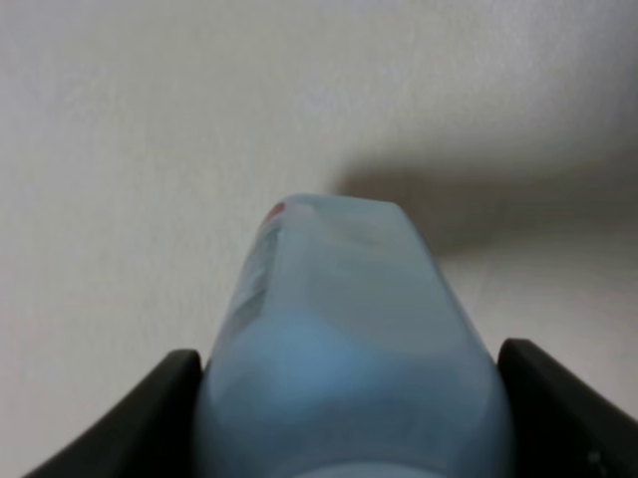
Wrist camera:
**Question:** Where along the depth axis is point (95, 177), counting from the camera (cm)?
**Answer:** 21

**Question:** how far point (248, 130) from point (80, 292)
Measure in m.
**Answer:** 0.09

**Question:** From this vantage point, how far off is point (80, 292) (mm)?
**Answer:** 222

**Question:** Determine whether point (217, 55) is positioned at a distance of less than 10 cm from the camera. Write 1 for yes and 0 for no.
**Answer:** 0

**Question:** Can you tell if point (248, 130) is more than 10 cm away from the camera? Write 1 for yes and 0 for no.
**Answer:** 1

